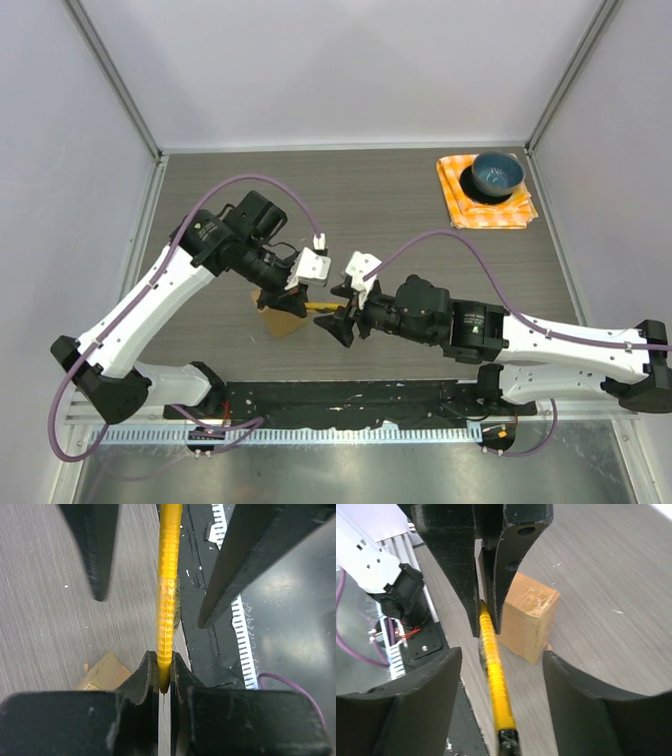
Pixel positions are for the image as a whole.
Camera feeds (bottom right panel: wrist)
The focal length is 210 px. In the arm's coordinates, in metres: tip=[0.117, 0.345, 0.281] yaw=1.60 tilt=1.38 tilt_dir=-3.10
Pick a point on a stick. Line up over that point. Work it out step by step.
Stick: pixel (496, 682)
Where the gripper would land: (500, 654)
Gap right in the picture ≈ 0.000 m
Gap up in the picture ≈ -0.029 m
Picture right, in the arm's axes = (cos(yaw), sin(yaw)) = (cos(1.60), sin(1.60)) = (-0.029, 1.000)
Picture up, in the arm's axes = (-sin(yaw), cos(yaw)) = (-1.000, -0.029)
Move = gap right × picture right + gap up × picture up = 0.000 × (-0.029, 1.000) + (-0.029) × (-1.000, -0.029) = (0.029, 0.001) m
Target = tip + move = (0.117, 0.345) + (0.029, 0.001) = (0.146, 0.346) m
Length of the move = √(0.029² + 0.001²) = 0.029 m
Lined up already (within 0.02 m)? 0.029 ≥ 0.02, so no
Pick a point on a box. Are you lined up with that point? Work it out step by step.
Box: pixel (528, 616)
Where the gripper would land: (500, 654)
Gap right in the picture ≈ 0.026 m
Gap up in the picture ≈ 0.084 m
Picture right, in the arm's axes = (cos(yaw), sin(yaw)) = (cos(1.60), sin(1.60)) = (-0.029, 1.000)
Picture up, in the arm's axes = (-sin(yaw), cos(yaw)) = (-1.000, -0.029)
Move = gap right × picture right + gap up × picture up = 0.026 × (-0.029, 1.000) + 0.084 × (-1.000, -0.029) = (-0.085, 0.024) m
Target = tip + move = (0.117, 0.345) + (-0.085, 0.024) = (0.032, 0.369) m
Length of the move = √((-0.085)² + 0.024²) = 0.088 m
Lined up (within 0.02 m)? 0.088 ≥ 0.02, so no
